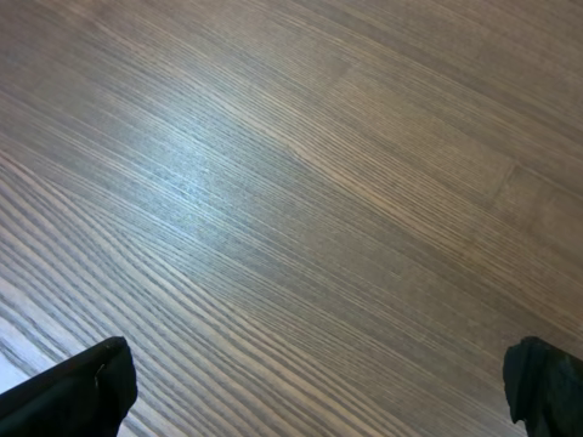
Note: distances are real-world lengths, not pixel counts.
Checking: how far is point (549, 287) from point (157, 243)? Answer in a sentence. -> The straight-line distance between point (549, 287) and point (157, 243) is 12 inches.
does the camera sit more than 5 inches from point (157, 243)
Write 1 for yes and 0 for no. -> 1
Could you estimate how far point (349, 45) is from the camera? Answer in a sentence. -> The estimated depth of point (349, 45) from the camera is 14 inches.
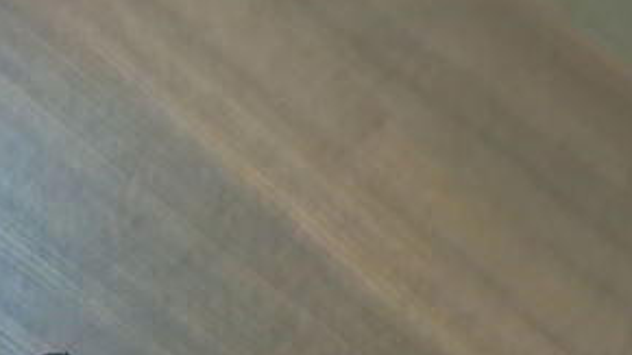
Checking: how far is point (502, 118) from point (149, 277)? Answer in a sentence. -> The straight-line distance between point (502, 118) and point (149, 277) is 10 inches.
does the camera sit more than 20 inches from point (92, 136)
Write 1 for yes and 0 for no. -> 0
Could you estimate how far point (502, 118) is from the camera? Answer in a sentence. -> The estimated depth of point (502, 118) from the camera is 16 inches.
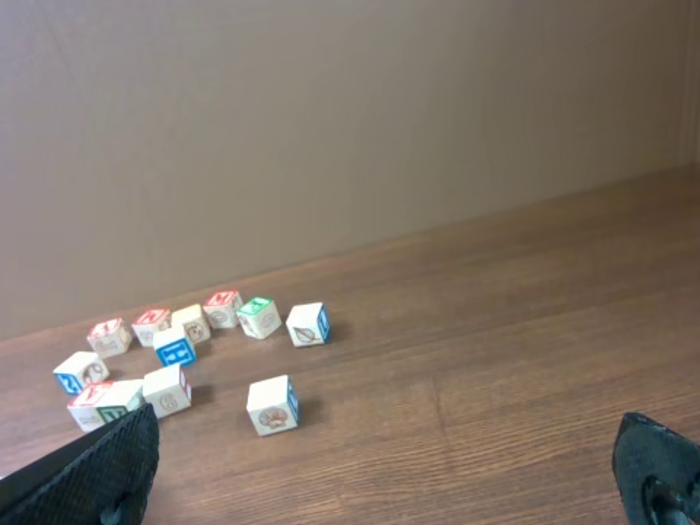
Checking: how far is point (89, 190) from point (645, 267)? Answer in a sentence. -> The straight-line distance between point (89, 190) and point (645, 267) is 24 inches.
does the camera sit more than 8.8 inches from point (645, 267)
Write 1 for yes and 0 for no. -> 1
Could you estimate how far point (422, 400) is from the camera? Answer in a sentence. -> The estimated depth of point (422, 400) from the camera is 14 inches.
